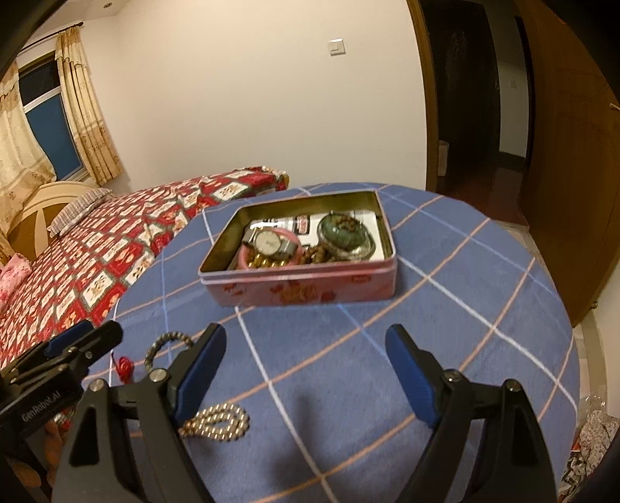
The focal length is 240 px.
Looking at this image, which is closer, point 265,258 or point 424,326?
point 424,326

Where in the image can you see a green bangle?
(343,232)

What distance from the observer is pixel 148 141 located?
173.8cm

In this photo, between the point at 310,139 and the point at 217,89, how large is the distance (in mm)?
776

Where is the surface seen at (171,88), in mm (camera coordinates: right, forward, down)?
(-1050, 1279, -1408)

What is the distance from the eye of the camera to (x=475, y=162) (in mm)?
1960

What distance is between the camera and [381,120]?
42.57 inches

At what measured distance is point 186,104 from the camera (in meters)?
1.368

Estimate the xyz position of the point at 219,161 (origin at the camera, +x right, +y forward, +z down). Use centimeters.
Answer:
(-65.4, 166.6, -80.6)

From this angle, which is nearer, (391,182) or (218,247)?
(218,247)

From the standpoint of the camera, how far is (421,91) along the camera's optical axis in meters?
0.870

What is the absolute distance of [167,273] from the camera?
0.314 m

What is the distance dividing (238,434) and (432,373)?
0.484 ft

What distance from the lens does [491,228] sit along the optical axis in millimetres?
238

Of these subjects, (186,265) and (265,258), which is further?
(186,265)

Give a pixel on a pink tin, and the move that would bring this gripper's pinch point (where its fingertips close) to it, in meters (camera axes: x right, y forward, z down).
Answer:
[298, 290], offset (-0.005, 0.089, -0.012)

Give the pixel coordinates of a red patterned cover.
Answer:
(97,263)

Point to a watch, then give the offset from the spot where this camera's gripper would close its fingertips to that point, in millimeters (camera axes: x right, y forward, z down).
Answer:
(267, 242), offset (-40, 135, -61)

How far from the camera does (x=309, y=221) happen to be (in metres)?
0.336

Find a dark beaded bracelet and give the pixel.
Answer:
(167, 344)

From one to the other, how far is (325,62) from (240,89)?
0.592 meters

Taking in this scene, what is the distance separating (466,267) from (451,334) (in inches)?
3.49

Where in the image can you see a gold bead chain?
(217, 420)
